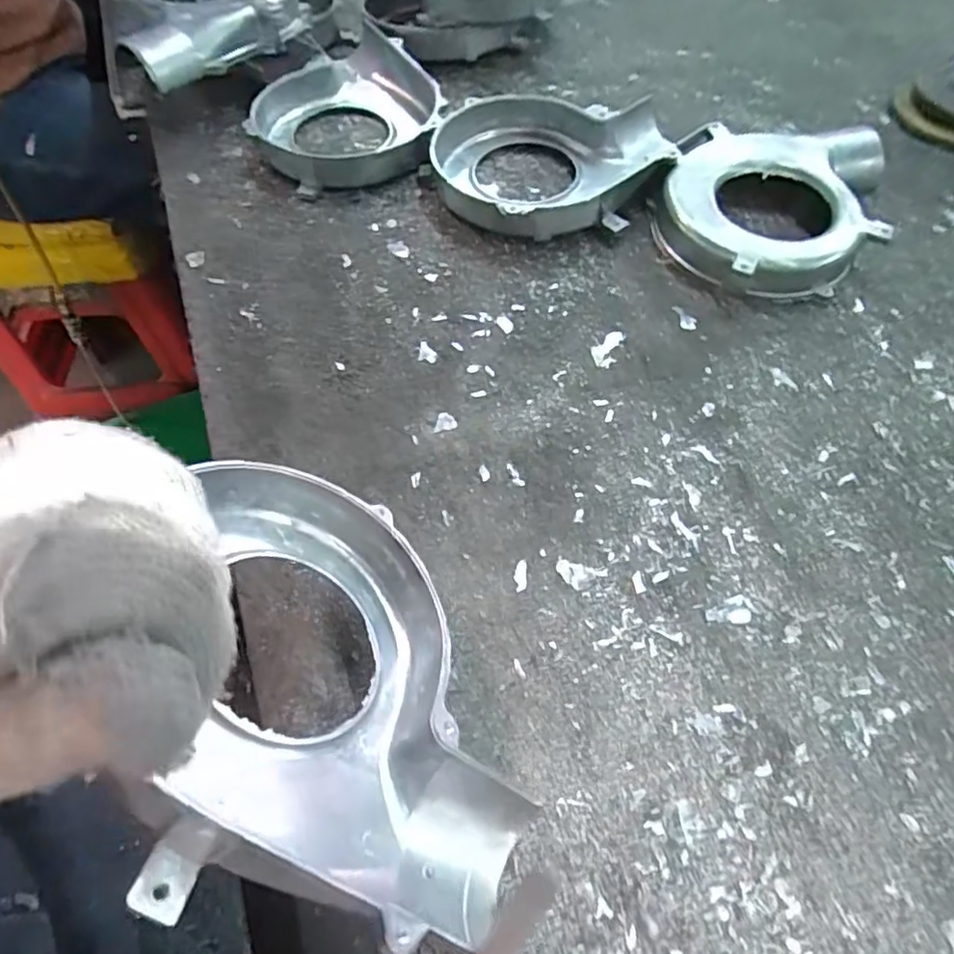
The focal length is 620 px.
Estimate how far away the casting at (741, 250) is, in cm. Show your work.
Opposite edges: (651, 227), (892, 227)
True span ≈ 17.8 cm
Span in the image = 892 − 651 = 241 px
Distance = focal length × true span / span in the image = 620 × 17.8 / 241 = 45.8 cm
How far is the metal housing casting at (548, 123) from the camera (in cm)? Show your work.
Opposite edges: (429, 154), (679, 154)
True span ≈ 19.5 cm
Span in the image = 679 − 429 = 250 px
Distance = focal length × true span / span in the image = 620 × 19.5 / 250 = 48.4 cm
